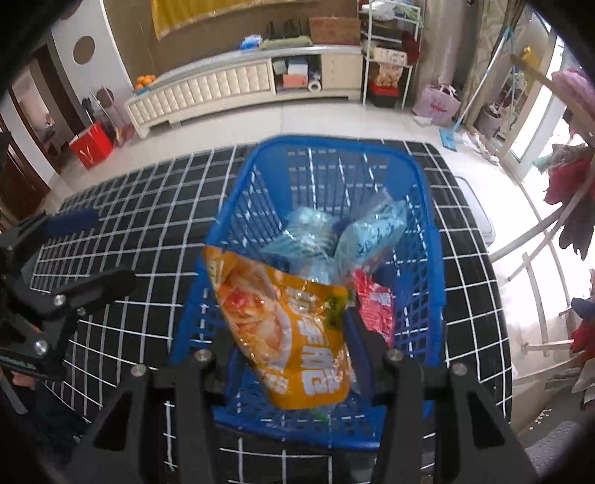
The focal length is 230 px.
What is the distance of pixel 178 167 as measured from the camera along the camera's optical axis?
421 millimetres

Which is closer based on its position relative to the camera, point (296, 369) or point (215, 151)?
point (296, 369)

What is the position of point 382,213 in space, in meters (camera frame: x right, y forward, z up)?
(0.082, 0.210, 0.038)

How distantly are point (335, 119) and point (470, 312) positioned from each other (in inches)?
52.12

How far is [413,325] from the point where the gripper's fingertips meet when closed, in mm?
97

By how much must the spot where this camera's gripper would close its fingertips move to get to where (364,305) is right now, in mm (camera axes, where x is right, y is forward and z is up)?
(54, 52, -7)

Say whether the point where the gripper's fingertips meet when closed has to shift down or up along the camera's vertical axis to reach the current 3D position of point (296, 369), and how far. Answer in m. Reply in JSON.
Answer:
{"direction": "down", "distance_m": 0.018}

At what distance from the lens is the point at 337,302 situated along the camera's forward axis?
0.121 m

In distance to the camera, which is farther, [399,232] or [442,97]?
[442,97]

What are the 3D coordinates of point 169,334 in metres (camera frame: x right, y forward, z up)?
(-0.175, 0.258, -0.111)

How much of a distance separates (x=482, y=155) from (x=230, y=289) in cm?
170.9

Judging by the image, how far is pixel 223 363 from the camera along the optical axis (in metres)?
0.074

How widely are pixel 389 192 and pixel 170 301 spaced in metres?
0.319

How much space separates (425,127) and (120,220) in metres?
1.642

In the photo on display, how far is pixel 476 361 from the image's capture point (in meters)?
0.207

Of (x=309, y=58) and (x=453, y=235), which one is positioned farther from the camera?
(x=309, y=58)

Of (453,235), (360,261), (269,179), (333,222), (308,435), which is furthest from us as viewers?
(453,235)

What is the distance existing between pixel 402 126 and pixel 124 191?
146.9cm

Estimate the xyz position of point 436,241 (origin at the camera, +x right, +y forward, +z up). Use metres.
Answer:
(0.107, 0.153, 0.009)

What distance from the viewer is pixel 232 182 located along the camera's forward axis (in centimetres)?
37.8

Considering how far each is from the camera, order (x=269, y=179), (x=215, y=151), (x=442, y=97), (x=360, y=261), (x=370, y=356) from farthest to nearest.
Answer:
(x=442, y=97), (x=215, y=151), (x=269, y=179), (x=360, y=261), (x=370, y=356)

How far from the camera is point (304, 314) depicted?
10.9 cm

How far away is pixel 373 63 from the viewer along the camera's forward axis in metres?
1.024

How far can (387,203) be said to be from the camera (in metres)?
0.220

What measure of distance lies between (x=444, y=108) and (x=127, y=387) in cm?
176.2

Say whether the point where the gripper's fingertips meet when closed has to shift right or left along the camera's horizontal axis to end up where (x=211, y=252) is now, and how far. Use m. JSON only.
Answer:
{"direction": "left", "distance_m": 0.039}

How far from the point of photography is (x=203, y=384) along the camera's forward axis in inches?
2.46
